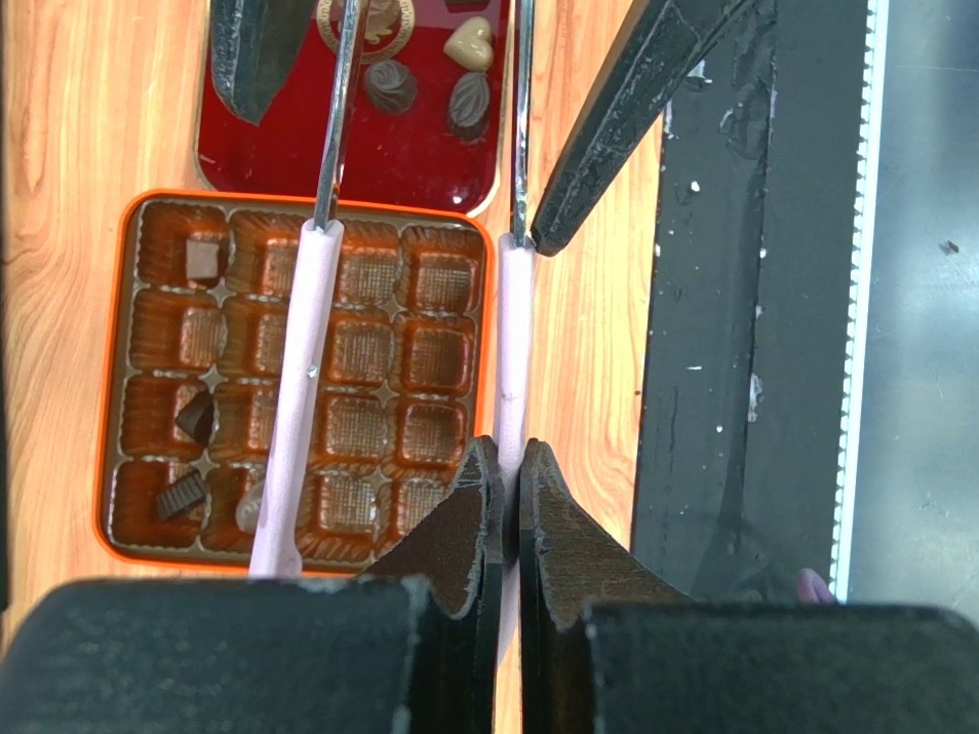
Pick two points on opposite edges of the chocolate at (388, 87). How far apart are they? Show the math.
True size ≈ 2.7 cm
Edges: (378, 108), (401, 63)
Size in pixels = √((401 - 378)² + (108 - 63)²) = 51 px
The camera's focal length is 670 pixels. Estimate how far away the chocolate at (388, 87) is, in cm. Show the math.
Depth = focal length · true size / size in pixels = 670 · 2.7 / 51 = 35.5 cm
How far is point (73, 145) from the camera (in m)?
0.376
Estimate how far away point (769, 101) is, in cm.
39.2
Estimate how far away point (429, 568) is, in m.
0.079
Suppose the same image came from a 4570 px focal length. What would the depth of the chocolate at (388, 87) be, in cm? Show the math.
Depth = focal length · true size / size in pixels = 4570 · 2.7 / 51 = 241.9 cm
